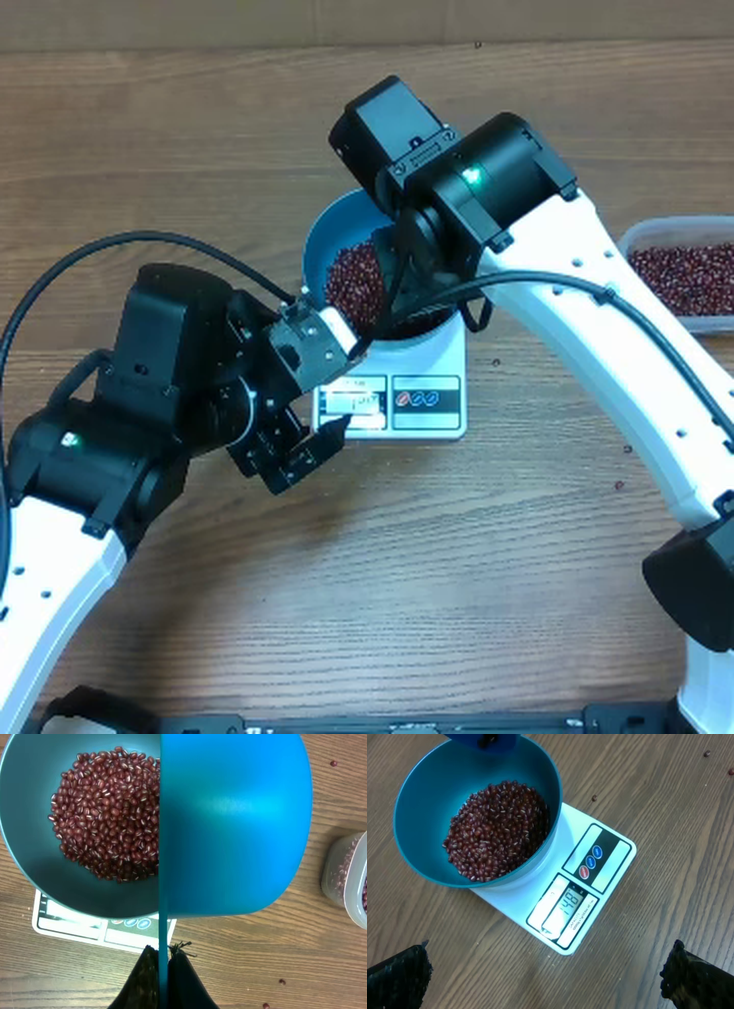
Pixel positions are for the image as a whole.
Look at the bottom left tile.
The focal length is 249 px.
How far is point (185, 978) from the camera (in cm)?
6.8
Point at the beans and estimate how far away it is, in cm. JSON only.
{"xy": [107, 814], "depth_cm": 21.7}
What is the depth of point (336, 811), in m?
0.299
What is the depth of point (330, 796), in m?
0.295
